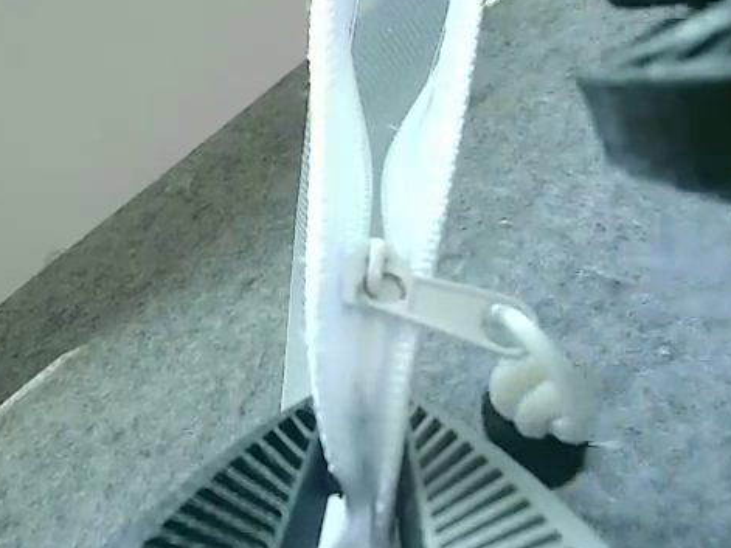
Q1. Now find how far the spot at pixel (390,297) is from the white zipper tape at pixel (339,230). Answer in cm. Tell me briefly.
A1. roughly 1.3 centimeters

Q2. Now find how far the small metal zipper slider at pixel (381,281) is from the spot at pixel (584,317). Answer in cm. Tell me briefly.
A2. roughly 20.6 centimeters

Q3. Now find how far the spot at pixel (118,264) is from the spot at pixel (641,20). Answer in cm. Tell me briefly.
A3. roughly 34.2 centimeters

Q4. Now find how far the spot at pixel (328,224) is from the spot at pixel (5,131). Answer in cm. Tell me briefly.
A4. roughly 38.5 centimeters

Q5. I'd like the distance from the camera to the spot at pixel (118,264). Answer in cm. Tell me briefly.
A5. It's 44.0 centimeters away.

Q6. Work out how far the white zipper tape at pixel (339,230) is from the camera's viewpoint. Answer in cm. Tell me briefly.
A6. About 10.8 centimeters.

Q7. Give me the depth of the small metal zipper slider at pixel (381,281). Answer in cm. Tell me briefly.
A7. Depth: 10.5 centimeters.

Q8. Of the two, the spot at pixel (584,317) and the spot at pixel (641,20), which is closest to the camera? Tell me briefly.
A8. That's the spot at pixel (584,317).

